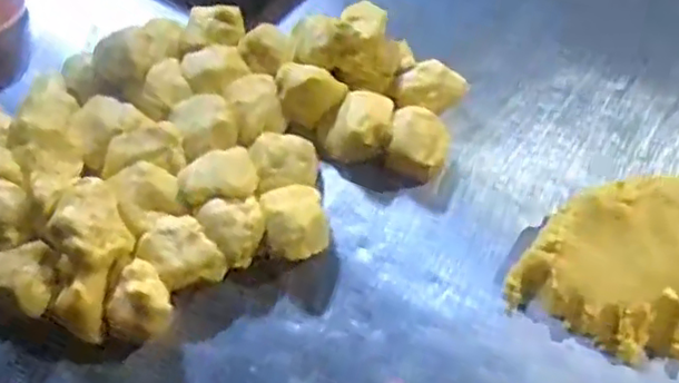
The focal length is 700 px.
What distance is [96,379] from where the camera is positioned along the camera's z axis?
471mm

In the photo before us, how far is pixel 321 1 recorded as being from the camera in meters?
0.62

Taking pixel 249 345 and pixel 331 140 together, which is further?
pixel 331 140

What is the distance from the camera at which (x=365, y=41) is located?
1.791 feet

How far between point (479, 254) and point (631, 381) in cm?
13.4

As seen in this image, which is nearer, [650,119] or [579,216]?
[579,216]

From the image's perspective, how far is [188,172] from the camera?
498 millimetres

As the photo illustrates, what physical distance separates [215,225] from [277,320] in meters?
0.08

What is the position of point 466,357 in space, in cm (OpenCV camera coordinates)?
(8.9, 11.6, 48.4)

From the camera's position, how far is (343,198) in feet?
1.78

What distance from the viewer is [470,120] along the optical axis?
1.929 feet

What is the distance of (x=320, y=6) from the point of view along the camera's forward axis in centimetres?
61.9

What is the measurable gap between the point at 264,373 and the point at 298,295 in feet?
0.20

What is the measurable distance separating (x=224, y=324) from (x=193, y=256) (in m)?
0.05

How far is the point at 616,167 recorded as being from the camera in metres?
0.56

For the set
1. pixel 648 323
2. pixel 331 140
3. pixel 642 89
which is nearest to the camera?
pixel 648 323

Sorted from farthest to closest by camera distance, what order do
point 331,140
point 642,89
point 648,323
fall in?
point 642,89 > point 331,140 > point 648,323

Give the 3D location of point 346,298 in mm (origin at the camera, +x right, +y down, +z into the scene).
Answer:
(5, 78, 507)

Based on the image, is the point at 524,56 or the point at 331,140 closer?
the point at 331,140

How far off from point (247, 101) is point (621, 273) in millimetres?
295

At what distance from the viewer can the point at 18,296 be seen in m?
0.45

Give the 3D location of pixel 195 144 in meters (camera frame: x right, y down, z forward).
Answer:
(-0.108, -0.035, 0.520)

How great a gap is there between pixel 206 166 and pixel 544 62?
32.2cm
